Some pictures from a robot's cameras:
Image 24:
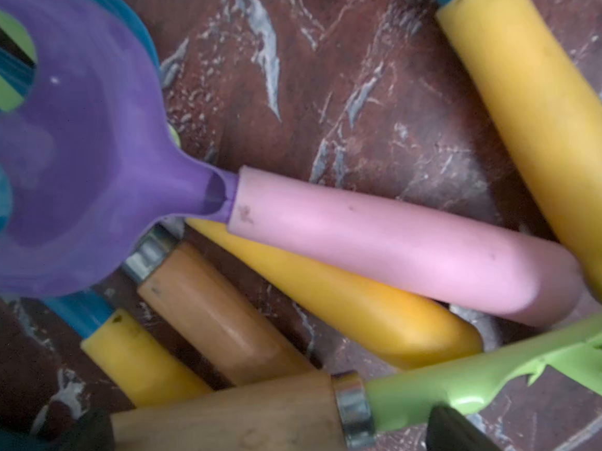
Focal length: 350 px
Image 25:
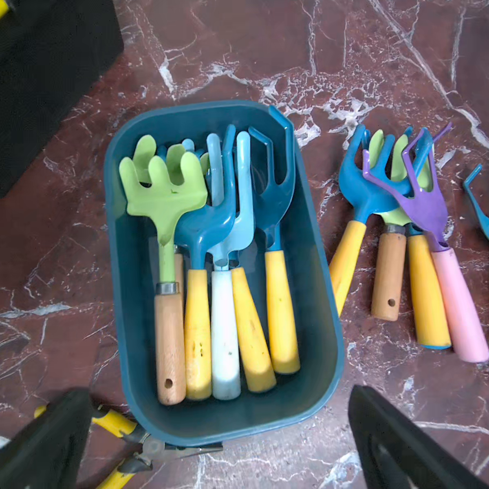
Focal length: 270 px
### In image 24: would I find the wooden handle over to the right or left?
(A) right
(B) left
B

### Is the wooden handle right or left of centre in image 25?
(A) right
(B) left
B

